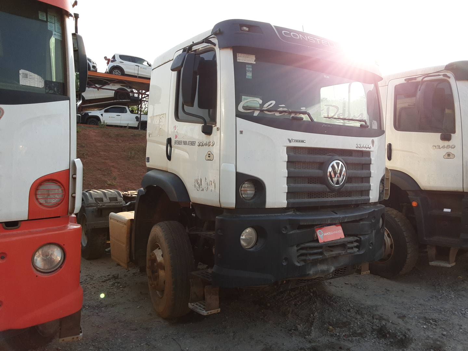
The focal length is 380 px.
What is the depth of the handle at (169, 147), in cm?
423.0
